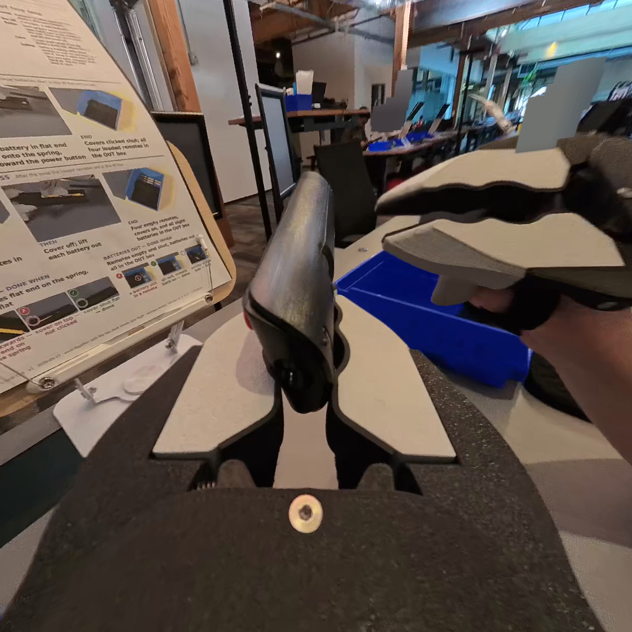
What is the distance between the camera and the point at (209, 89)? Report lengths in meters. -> 4.335 m
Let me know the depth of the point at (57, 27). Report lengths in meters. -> 0.325 m
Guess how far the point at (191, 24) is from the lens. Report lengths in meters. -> 3.914 m
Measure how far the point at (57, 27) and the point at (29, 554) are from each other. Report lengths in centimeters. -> 57.8 cm
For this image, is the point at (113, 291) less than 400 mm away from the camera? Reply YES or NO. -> YES
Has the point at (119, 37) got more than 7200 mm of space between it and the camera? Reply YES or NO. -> NO
